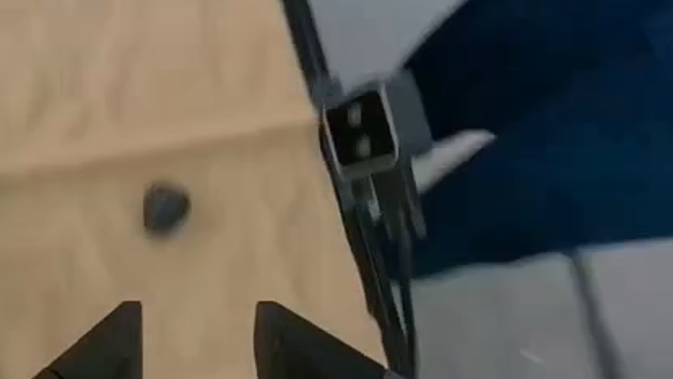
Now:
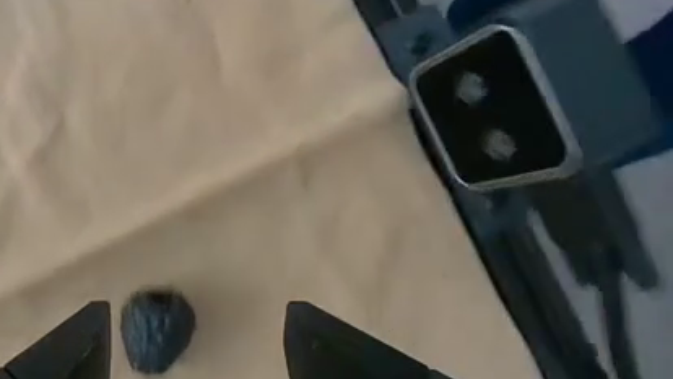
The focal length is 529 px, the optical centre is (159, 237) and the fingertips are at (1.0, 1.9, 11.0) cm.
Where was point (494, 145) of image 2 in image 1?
[360, 152]
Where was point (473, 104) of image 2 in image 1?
[354, 127]
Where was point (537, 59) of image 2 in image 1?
[389, 106]
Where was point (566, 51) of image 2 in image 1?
[401, 105]
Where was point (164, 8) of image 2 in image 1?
[196, 26]
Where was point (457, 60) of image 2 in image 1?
[351, 101]
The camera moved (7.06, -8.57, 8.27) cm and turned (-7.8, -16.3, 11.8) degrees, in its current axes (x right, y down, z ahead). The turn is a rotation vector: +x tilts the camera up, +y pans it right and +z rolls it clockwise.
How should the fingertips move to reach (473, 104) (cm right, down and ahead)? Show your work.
Same point in image 1: (354, 127)
Lens distortion: small
Without the rotation = (354, 127) rotated by (7.8, 16.3, -11.8) degrees = (522, -40)
Parallax in y = -40 − 104 = -144 px
Pixels from centre = -40 − 237 = -277 px
Depth = (focal length × move down − pixels from centre × move ahead) / parallax = (529 × (-8.57) − (-277) × 8.27) / (-144) = (-4533.53 − (-2290.79)) / (-144) = -2242.74 / (-144) = 15.6 cm
Right of the camera ≈ 9.4 cm
Down from the camera ≈ -4.0 cm
From the fingertips = (right, down, depth) − fingertips = (9.4, -4.0, 15.6) − (1.0, 1.9, 11.0) = (8.4, -5.9, 4.6) cm
Would the fingertips close on that exact spot? no
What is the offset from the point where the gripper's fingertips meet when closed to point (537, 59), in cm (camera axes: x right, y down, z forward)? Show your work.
Same point in image 1: (389, 106)
Lens distortion: small
Without the rotation = (389, 106) rotated by (7.8, 16.3, -11.8) degrees = (568, -82)
Parallax in y = -82 − 59 = -141 px
Pixels from centre = -82 − 237 = -319 px
Depth = (focal length × move down − pixels from centre × move ahead) / parallax = (529 × (-8.57) − (-319) × 8.27) / (-141) = (-4533.53 − (-2638.13)) / (-141) = -1895.4 / (-141) = 13.4 cm
Right of the camera ≈ 9.7 cm
Down from the camera ≈ -4.6 cm
From the fingertips = (right, down, depth) − fingertips = (9.7, -4.6, 13.4) − (1.0, 1.9, 11.0) = (8.7, -6.5, 2.4) cm
Would the fingertips close on that exact spot? no
